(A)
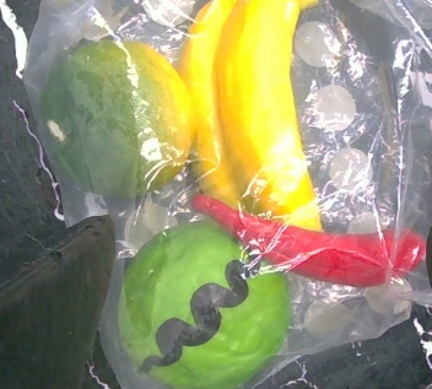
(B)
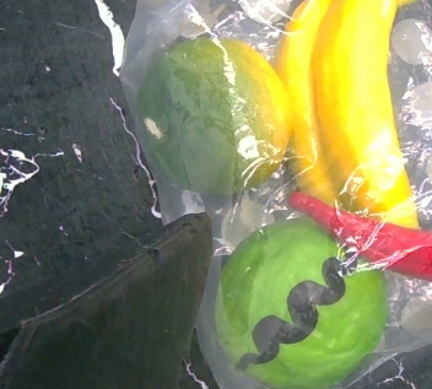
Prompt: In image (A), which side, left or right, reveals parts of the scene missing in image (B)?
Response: right

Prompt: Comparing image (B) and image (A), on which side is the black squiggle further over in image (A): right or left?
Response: left

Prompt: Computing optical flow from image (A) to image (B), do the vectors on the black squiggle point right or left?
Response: right

